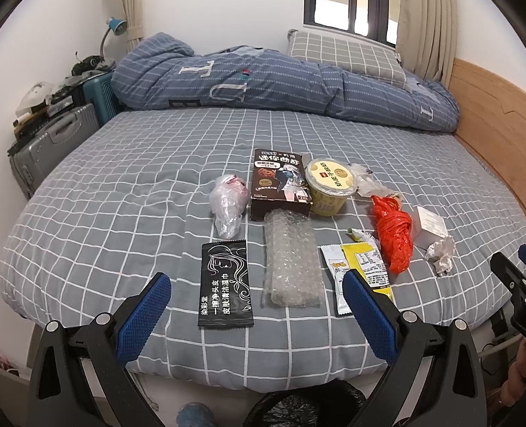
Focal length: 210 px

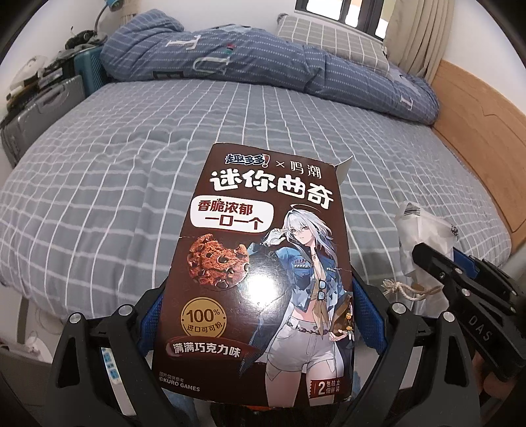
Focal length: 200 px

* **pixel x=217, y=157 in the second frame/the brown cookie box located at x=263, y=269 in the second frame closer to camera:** The brown cookie box located at x=263, y=269 in the second frame.
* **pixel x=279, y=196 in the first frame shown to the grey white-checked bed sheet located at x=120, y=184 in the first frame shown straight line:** 0.348 metres.
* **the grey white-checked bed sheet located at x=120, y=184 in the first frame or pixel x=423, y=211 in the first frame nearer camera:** Pixel x=423, y=211 in the first frame.
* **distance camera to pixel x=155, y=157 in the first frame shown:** 0.474 metres.
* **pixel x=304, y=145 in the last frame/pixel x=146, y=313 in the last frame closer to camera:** Pixel x=146, y=313 in the last frame.
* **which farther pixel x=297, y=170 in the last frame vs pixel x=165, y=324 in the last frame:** Pixel x=297, y=170 in the last frame.
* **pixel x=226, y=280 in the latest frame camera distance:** 0.083 metres.
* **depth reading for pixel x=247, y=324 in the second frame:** 0.074 metres.
